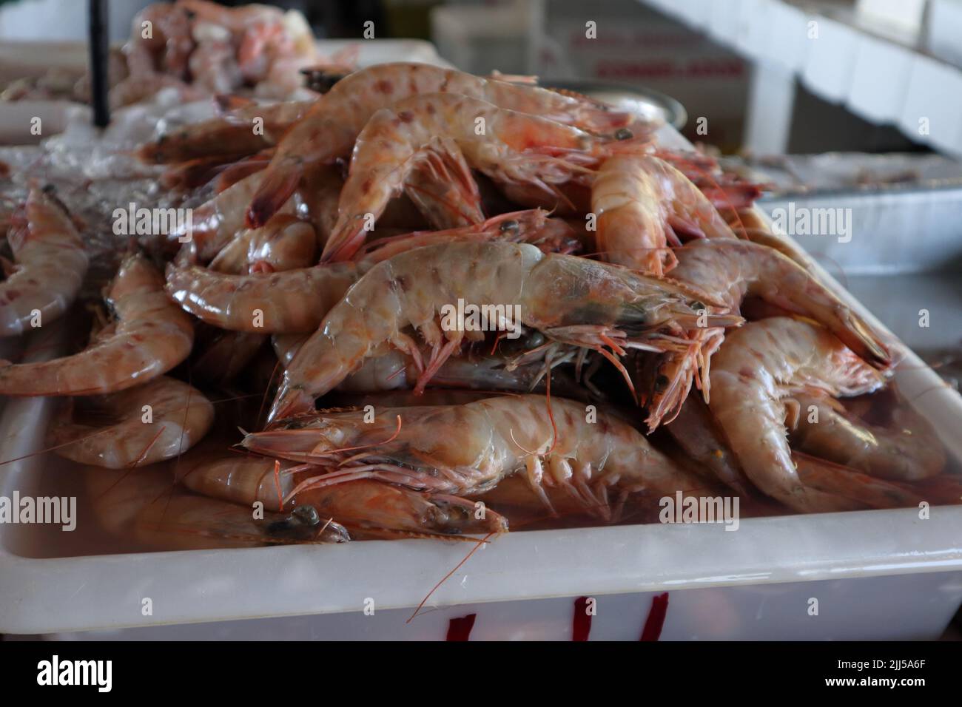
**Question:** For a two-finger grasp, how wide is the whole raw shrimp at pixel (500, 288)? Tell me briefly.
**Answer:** The whole raw shrimp at pixel (500, 288) measures 31 mm across.

